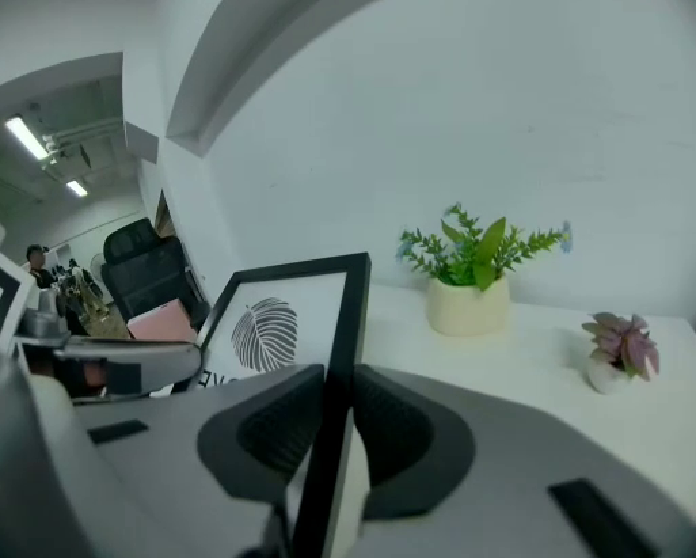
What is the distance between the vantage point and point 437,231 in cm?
35.2

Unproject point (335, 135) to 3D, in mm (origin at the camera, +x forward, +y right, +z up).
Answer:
(372, -23, 304)

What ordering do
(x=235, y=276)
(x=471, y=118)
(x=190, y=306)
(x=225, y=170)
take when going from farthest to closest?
(x=190, y=306)
(x=225, y=170)
(x=471, y=118)
(x=235, y=276)

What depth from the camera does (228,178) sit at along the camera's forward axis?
2.323 feet

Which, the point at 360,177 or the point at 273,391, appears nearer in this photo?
the point at 273,391

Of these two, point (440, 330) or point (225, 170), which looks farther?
point (225, 170)

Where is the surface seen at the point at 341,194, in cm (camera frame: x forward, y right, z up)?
(43.7, -1.4, 19.0)

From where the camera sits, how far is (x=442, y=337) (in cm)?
28.6

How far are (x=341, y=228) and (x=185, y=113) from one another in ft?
2.791

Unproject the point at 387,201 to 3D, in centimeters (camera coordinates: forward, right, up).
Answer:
(38.3, 7.9, 15.2)

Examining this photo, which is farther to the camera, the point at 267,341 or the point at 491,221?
the point at 491,221

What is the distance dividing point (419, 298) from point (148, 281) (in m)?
1.283

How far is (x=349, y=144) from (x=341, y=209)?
14.6 cm

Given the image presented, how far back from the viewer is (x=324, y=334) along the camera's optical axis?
0.133 metres

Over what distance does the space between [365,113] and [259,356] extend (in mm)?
421

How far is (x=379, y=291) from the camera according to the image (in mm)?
448

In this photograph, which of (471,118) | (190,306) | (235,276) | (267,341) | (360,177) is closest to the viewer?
(267,341)

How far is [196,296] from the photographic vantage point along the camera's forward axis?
1030 mm

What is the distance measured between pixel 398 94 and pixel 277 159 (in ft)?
1.227

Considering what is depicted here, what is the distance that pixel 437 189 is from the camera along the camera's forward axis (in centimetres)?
31.7

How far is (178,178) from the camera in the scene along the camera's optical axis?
734 mm

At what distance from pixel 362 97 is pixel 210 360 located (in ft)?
1.515

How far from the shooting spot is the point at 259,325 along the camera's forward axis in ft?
0.484
